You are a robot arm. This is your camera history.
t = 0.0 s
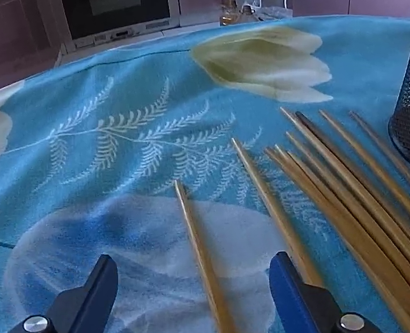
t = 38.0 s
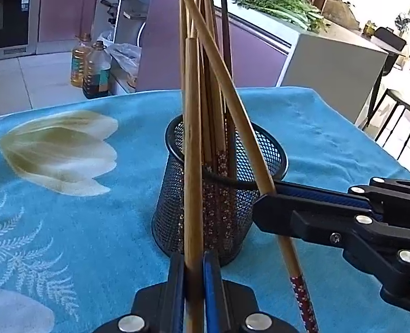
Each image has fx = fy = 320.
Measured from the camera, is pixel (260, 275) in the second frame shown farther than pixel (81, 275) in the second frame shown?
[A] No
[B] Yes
[B] Yes
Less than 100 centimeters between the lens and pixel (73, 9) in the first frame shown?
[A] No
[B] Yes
[A] No
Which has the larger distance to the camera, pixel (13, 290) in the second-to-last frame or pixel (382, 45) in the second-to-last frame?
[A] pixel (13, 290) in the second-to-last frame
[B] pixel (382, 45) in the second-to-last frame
[B] pixel (382, 45) in the second-to-last frame
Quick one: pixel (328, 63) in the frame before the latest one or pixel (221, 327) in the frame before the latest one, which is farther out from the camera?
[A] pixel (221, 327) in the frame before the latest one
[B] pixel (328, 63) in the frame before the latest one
[B] pixel (328, 63) in the frame before the latest one
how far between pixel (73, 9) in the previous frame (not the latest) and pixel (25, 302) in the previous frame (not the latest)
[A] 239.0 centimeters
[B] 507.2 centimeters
[A] 239.0 centimeters
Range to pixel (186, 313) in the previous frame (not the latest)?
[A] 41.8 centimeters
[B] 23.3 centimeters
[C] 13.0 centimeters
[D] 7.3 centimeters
[C] 13.0 centimeters
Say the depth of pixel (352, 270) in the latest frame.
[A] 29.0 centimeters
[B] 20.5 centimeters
[A] 29.0 centimeters
